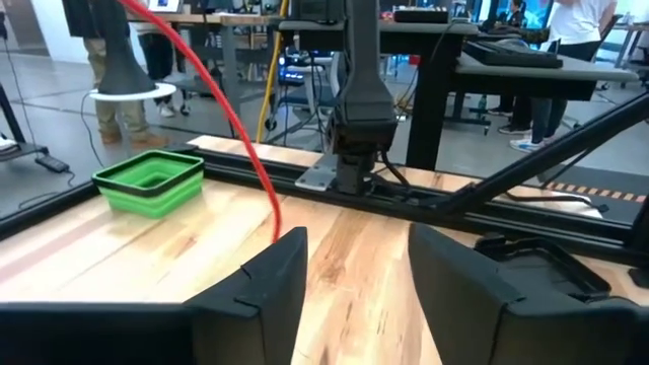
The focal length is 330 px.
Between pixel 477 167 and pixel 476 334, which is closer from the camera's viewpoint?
pixel 476 334

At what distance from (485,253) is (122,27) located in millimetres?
1847

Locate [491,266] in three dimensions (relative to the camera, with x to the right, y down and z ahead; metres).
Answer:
(0.038, 0.019, 0.076)

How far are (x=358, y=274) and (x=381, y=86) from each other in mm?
233

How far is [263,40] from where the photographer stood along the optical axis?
307.2 cm

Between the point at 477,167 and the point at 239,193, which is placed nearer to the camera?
the point at 239,193

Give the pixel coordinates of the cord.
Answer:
[219,96]

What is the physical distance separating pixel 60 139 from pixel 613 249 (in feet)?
11.389

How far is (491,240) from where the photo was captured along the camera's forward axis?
38.5 cm

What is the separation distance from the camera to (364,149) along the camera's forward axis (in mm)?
455

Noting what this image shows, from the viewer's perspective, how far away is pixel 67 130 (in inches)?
114.04

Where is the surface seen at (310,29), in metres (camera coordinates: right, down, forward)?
(-0.039, -0.371, 0.779)

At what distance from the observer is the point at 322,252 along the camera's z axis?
395 mm

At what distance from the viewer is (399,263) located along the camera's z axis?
0.381m

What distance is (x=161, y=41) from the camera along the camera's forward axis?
311.4 centimetres

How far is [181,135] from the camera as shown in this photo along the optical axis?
2868mm

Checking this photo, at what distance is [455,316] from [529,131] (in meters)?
3.801

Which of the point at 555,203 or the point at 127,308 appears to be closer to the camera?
the point at 127,308
